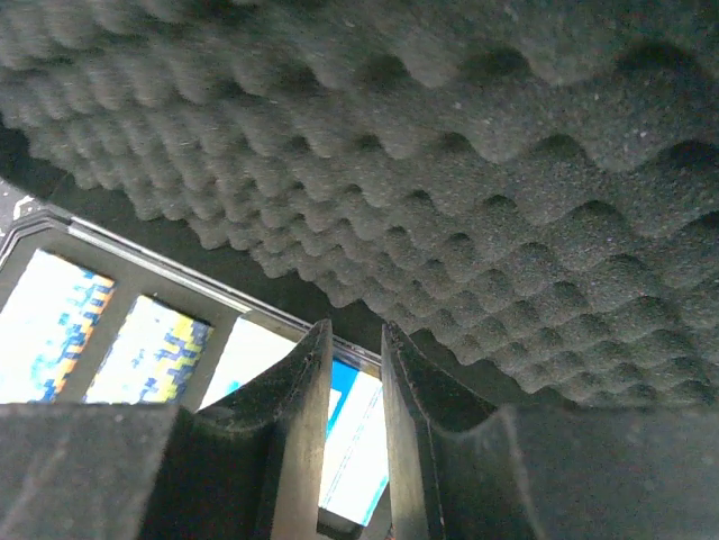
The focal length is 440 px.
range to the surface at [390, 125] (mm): 104
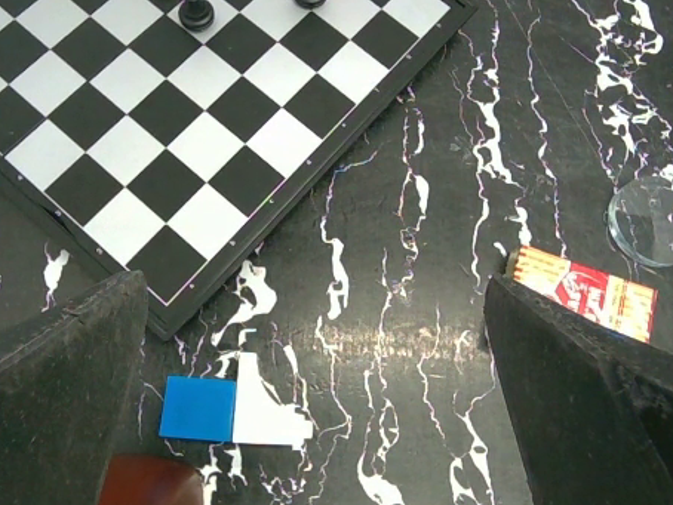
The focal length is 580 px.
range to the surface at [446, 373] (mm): 367
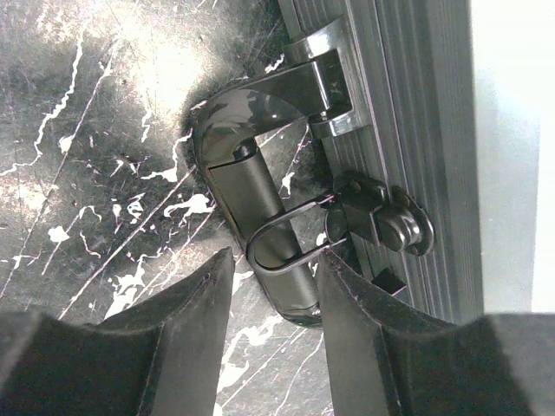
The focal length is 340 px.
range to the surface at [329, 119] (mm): 118
